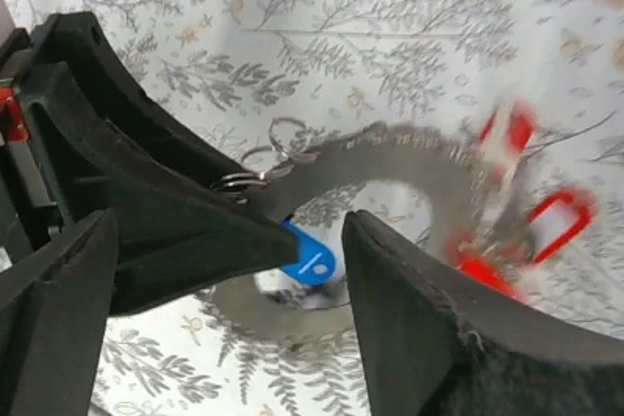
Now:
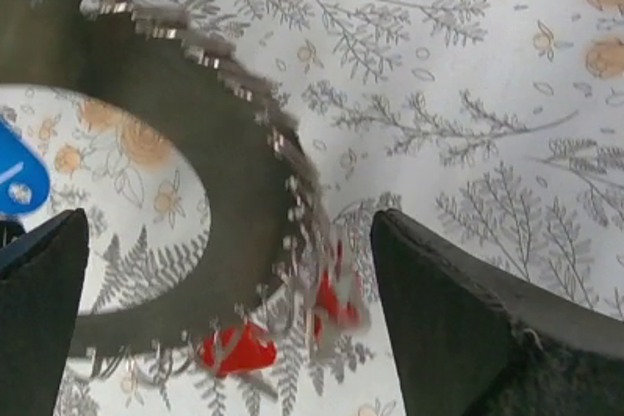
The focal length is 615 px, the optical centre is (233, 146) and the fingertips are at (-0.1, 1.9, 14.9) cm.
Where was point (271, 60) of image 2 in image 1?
[325, 111]
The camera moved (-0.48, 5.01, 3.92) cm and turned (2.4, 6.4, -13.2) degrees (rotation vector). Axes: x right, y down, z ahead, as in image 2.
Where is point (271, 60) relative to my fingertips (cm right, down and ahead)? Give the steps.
In image 1: (325, 111)
Lens distortion: small
Without the rotation = (325, 111) rotated by (-2.4, -6.4, 13.2) degrees = (259, 151)
Shift in y = 151 − 60 = 91 px
Pixels from centre = 151 − 146 = 5 px
Depth = (focal length × move down − pixels from centre × move ahead) ÷ shift = (615 × 5.01 − 5 × 3.92) ÷ 91 = (3081.15 − 19.6) ÷ 91 = 3061.55 ÷ 91 = 33.6 cm
Right of the camera = (x − centre x) × depth ÷ focal length = (271 − 233) × 33.6 ÷ 615 = 2.1 cm
Down from the camera = (y − centre y) × depth ÷ focal length = (60 − 146) × 33.6 ÷ 615 = -4.7 cm
From the fingertips = (right, down, depth) − fingertips = (2.1, -4.7, 33.6) − (-0.1, 1.9, 14.9) = (2.2, -6.6, 18.7) cm
If I closed now, would that point be between the fingertips? no
